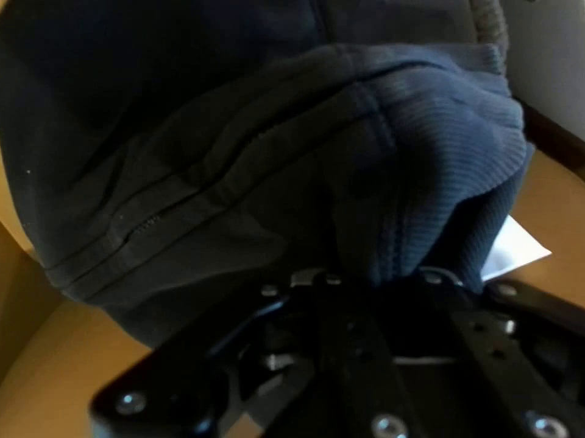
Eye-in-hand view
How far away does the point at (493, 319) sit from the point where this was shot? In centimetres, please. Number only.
10.3
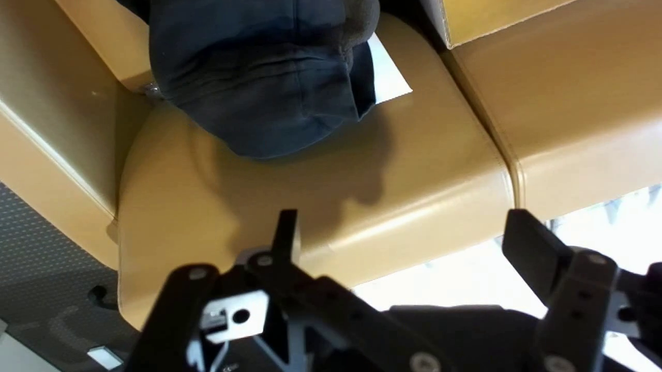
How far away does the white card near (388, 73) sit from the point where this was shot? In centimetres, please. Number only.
54.4
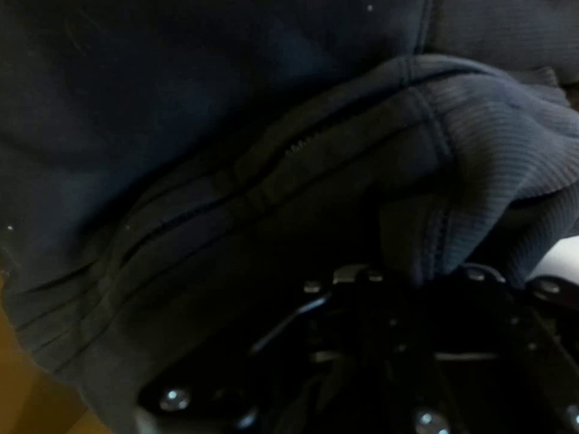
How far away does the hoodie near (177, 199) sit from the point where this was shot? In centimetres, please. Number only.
15.3
